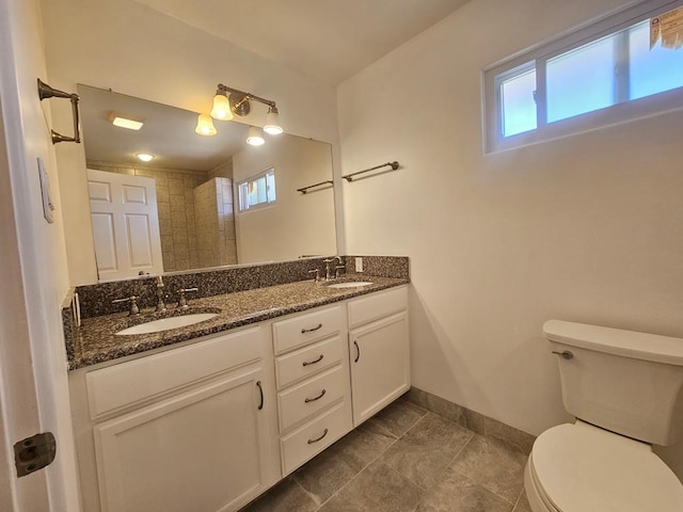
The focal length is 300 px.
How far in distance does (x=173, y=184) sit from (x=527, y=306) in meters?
1.96

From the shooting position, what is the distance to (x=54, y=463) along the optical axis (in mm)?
428

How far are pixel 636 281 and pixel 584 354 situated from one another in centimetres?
38

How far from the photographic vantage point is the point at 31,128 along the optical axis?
0.58 meters

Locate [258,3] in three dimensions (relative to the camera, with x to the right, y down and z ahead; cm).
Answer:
(-41, -126, 148)

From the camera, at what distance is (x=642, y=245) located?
1187 millimetres

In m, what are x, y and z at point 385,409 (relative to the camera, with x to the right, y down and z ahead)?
(0.30, 1.03, 1.99)

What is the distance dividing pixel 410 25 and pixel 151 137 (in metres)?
1.56

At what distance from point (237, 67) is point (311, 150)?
67 cm

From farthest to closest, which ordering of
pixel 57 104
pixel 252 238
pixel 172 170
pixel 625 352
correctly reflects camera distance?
pixel 252 238 → pixel 172 170 → pixel 57 104 → pixel 625 352

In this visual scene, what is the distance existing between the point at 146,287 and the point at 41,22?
116 centimetres

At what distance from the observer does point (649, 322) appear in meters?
1.18

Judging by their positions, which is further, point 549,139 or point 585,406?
point 549,139

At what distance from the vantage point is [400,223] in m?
2.00

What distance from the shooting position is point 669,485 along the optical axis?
2.73 ft

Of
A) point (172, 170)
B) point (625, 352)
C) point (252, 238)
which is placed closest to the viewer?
point (625, 352)

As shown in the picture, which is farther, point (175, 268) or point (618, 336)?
point (175, 268)

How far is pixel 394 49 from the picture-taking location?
1.92m

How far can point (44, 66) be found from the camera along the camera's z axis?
1156 mm

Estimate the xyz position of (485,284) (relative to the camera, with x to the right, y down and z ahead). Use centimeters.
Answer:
(80, 16, 165)

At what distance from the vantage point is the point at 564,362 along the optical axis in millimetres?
1230

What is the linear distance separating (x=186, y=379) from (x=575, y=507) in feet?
4.04
